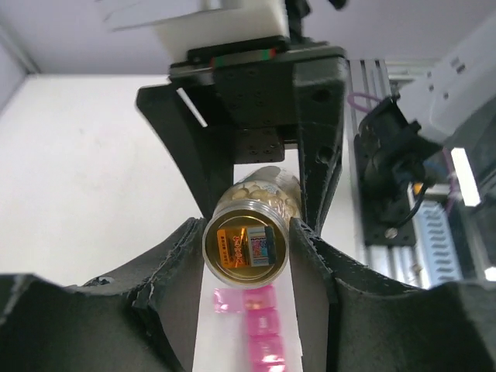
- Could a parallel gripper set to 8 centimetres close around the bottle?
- yes
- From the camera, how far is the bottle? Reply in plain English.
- The camera is 13.4 centimetres from the bottle.
